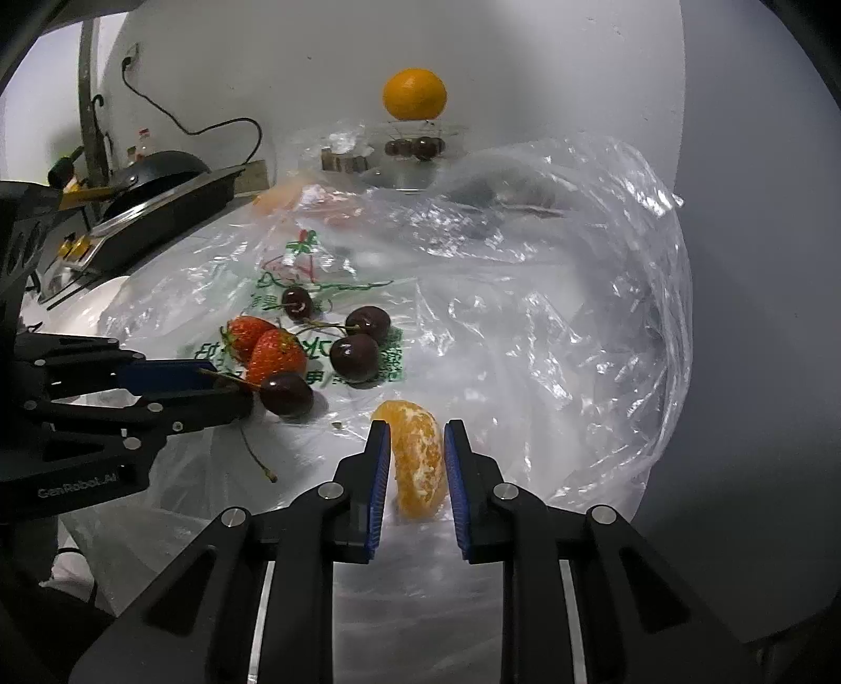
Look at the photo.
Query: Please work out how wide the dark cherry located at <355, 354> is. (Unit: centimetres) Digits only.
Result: 2.7
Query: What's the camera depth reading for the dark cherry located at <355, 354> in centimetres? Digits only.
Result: 17.4
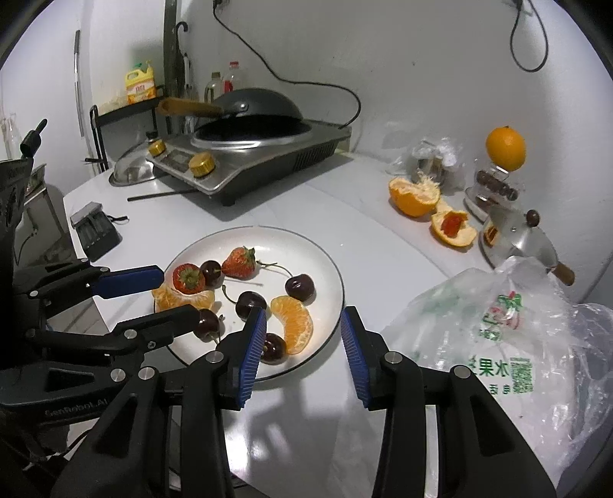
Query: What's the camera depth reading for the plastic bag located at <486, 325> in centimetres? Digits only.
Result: 19.4
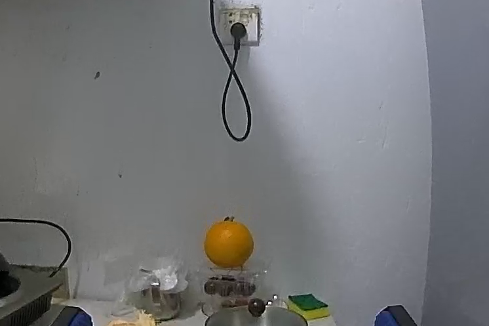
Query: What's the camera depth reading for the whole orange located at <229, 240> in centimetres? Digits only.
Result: 74.2
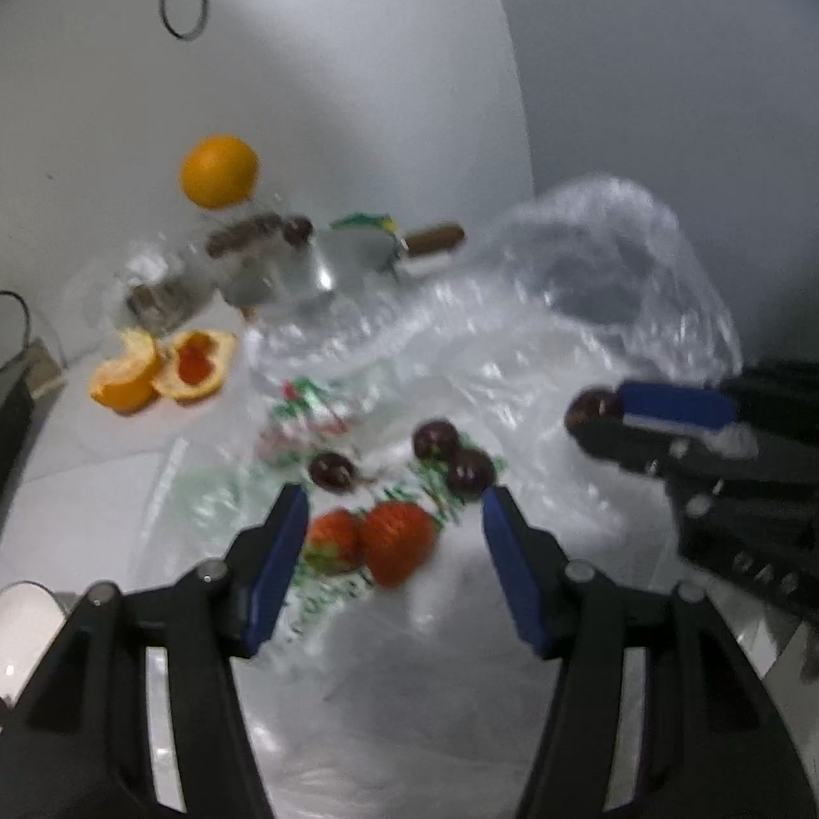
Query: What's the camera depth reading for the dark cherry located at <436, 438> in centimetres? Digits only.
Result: 21.5
